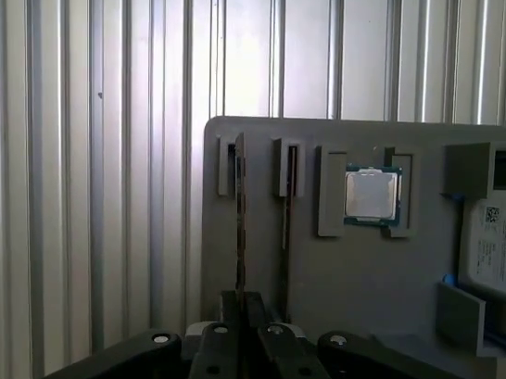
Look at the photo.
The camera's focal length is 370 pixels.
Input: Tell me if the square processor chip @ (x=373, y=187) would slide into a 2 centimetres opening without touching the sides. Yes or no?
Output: no
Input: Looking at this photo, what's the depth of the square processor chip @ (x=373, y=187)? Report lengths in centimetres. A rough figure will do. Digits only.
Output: 23
